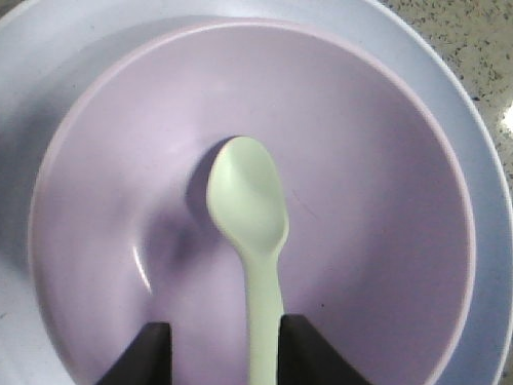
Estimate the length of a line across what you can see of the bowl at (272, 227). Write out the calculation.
Real size ≈ 13.1 cm
Edge pixels: (43, 312), (455, 160)
Size in the image = √((455 − 43)² + (312 − 160)²) = 439 px
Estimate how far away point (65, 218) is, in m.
0.159
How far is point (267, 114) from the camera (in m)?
0.195
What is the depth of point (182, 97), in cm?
17.5
